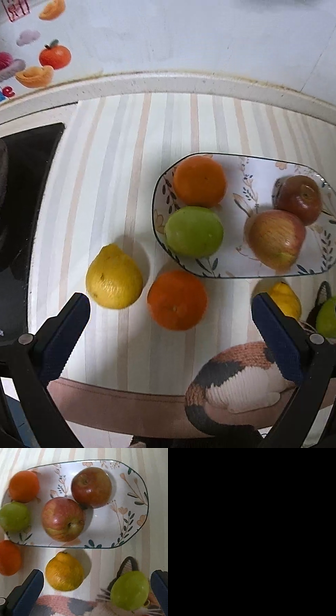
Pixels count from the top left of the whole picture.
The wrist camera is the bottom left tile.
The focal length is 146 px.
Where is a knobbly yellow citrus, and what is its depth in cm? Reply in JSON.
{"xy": [64, 571], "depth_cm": 18.7}
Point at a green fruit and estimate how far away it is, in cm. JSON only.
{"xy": [14, 516], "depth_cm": 21.0}
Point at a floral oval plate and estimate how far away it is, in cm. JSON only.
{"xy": [135, 503], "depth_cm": 23.3}
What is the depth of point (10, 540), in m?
0.231
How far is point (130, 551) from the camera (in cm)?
23.4
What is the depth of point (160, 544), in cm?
23.0
